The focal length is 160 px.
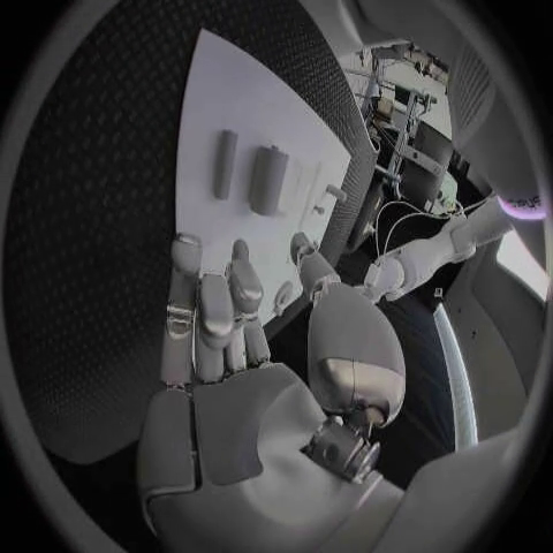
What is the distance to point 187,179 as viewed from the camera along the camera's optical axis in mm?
111

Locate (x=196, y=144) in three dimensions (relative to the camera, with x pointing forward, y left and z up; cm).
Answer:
(10.1, 6.3, 8.7)

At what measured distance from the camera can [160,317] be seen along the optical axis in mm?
156

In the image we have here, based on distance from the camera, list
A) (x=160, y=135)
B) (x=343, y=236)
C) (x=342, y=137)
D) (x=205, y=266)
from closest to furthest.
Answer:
(x=160, y=135) < (x=205, y=266) < (x=342, y=137) < (x=343, y=236)

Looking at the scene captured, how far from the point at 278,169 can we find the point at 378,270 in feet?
1.227

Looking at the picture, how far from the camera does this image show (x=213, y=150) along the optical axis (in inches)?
4.51

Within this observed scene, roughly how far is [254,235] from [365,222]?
1.427 m

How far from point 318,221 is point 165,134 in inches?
12.76

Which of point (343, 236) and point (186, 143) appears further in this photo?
point (343, 236)

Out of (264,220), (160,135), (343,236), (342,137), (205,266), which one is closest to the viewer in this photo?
(160,135)

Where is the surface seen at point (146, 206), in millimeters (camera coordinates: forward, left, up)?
(99, 105, 46)

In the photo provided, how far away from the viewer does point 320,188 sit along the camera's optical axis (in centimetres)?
27.7

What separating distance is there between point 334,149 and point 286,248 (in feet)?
0.620

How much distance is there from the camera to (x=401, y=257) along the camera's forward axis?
359 millimetres

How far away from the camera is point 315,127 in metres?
0.186

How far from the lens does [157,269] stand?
130 mm

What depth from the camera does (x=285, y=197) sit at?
0.714ft

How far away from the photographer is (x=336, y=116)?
213 mm

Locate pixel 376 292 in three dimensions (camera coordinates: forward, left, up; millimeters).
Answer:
(378, -293, -37)

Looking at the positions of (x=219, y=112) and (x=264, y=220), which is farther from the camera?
(x=264, y=220)

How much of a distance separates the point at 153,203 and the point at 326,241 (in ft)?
1.513

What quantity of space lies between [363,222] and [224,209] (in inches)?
56.62

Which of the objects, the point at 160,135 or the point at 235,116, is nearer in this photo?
the point at 160,135
